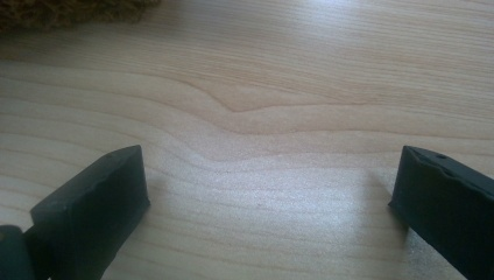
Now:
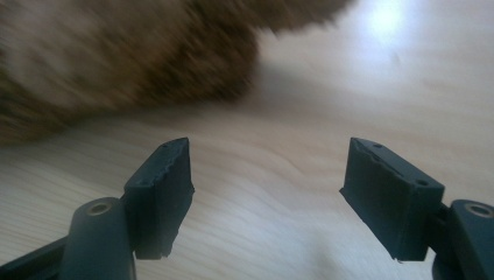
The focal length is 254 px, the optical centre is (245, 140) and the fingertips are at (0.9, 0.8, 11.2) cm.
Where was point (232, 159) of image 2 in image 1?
[129, 99]
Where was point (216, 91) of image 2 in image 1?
[104, 5]
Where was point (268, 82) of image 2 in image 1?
out of view
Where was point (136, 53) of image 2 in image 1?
out of view
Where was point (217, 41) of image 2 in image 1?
out of view
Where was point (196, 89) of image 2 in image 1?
[74, 4]
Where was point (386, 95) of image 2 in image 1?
[338, 1]
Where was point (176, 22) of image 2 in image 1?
out of view
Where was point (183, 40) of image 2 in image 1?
out of view
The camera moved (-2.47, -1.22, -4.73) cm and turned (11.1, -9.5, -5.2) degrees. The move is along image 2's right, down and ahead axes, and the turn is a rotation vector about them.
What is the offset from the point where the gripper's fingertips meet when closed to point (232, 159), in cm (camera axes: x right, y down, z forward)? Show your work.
Same point in image 1: (129, 99)
Lens distortion: small
Corrected for the turn = (129, 99) rotated by (-11.1, 9.5, 5.2) degrees = (180, 142)
Disparity in x = 180 - 232 = -52 px
Pixels from centre = 180 - 245 = -65 px
Depth = (focal length * move right - pixels from centre * move ahead) / disparity = (254 * (-2.47) - (-65) * (-4.73)) / (-52) = (-627.38 - 307.45) / (-52) = -934.83 / (-52) = 18.0 cm
Right of the camera = (x - centre x) * depth / focal length = (232 - 245) * 18.0 / 254 = -0.9 cm
Down from the camera = (y - centre y) * depth / focal length = (159 - 140) * 18.0 / 254 = 1.3 cm
Offset = (right, down, depth) - fingertips = (-0.9, 1.3, 18.0) - (0.9, 0.8, 11.2) = (-1.8, 0.5, 6.8) cm
If I closed now, would that point be between the fingertips? no
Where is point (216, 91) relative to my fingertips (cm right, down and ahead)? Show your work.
Same point in image 1: (104, 5)
Lens distortion: small
Corrected for the turn = (104, 5) rotated by (-11.1, 9.5, 5.2) degrees = (172, 61)
Disparity in x = 172 - 216 = -44 px
Pixels from centre = 172 - 245 = -73 px
Depth = (focal length * move right - pixels from centre * move ahead) / disparity = (254 * (-2.47) - (-73) * (-4.73)) / (-44) = (-627.38 - 345.29) / (-44) = -972.67 / (-44) = 22.1 cm
Right of the camera = (x - centre x) * depth / focal length = (216 - 245) * 22.1 / 254 = -2.5 cm
Down from the camera = (y - centre y) * depth / focal length = (91 - 140) * 22.1 / 254 = -4.3 cm
Offset = (right, down, depth) - fingertips = (-2.5, -4.3, 22.1) - (0.9, 0.8, 11.2) = (-3.4, -5.1, 10.9) cm
If I closed now, would that point be between the fingertips? no
